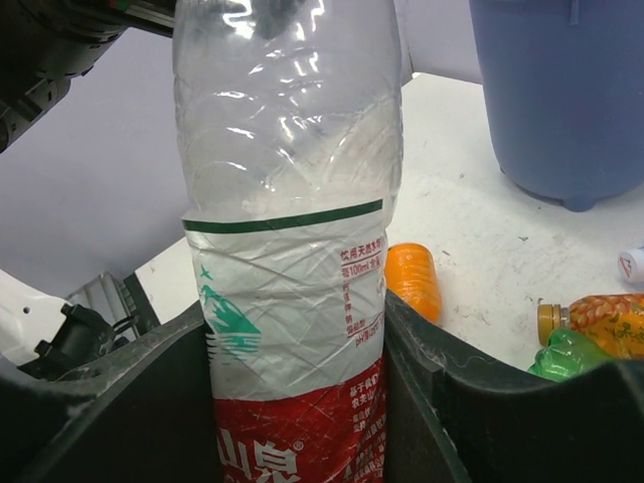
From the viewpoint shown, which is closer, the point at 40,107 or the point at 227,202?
the point at 227,202

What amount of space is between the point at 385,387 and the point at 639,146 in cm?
52.3

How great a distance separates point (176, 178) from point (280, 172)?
73.4cm

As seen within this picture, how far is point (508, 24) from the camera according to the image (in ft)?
1.36

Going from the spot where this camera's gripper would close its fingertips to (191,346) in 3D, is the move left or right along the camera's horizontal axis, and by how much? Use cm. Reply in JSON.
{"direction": "left", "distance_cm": 2.1}

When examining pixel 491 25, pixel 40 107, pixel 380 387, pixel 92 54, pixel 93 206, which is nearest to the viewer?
pixel 380 387

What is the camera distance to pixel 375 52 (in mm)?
91

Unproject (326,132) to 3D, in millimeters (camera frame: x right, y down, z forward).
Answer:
(1, -21, 84)

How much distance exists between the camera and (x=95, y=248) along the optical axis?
738 millimetres

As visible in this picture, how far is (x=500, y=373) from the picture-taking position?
75 mm

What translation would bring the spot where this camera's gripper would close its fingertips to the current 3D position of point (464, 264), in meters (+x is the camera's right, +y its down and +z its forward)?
(0.179, 0.010, 0.385)

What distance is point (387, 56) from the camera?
3.68 inches

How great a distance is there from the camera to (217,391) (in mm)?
70

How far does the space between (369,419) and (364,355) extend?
0.039 ft

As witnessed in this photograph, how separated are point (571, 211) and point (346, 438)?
21.45 inches

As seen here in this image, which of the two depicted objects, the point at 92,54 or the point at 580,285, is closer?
the point at 92,54

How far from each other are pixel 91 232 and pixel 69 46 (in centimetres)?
59.5

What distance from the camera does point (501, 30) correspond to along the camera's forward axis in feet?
1.41

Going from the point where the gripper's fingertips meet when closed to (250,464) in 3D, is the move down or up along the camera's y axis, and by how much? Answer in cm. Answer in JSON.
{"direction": "down", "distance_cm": 2.9}

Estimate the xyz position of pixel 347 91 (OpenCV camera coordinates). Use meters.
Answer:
(0.005, -0.030, 0.086)

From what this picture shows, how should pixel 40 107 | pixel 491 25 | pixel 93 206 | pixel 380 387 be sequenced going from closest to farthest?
pixel 380 387 < pixel 40 107 < pixel 491 25 < pixel 93 206

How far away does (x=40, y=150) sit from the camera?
629 mm

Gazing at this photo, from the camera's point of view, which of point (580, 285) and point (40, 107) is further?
point (580, 285)

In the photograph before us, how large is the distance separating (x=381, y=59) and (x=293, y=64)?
2.1cm

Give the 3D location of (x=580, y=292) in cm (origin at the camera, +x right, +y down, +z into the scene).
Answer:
(27.0, 5.3, 45.9)

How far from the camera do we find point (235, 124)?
3.28 inches

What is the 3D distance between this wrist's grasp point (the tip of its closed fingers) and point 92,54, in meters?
0.16
